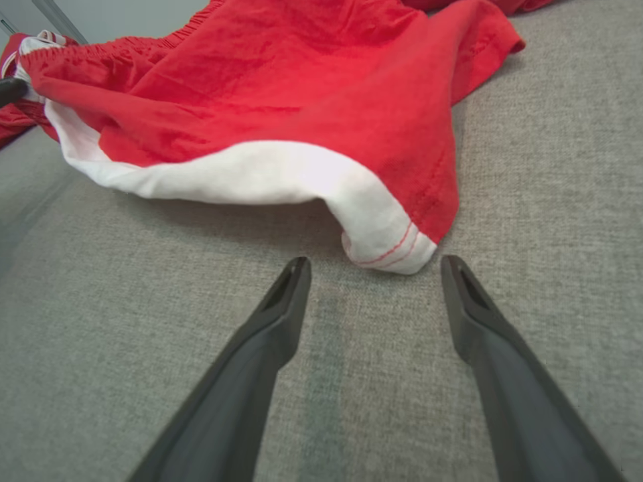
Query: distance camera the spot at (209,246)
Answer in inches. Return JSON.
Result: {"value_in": 5.9}
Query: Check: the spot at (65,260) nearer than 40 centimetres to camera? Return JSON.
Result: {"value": true}
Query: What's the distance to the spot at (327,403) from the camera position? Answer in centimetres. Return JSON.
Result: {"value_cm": 9.7}
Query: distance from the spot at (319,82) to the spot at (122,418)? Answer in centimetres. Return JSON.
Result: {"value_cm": 17.5}
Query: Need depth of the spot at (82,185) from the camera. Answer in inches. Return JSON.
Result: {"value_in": 9.4}
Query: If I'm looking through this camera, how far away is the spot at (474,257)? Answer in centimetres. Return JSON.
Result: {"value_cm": 9.8}
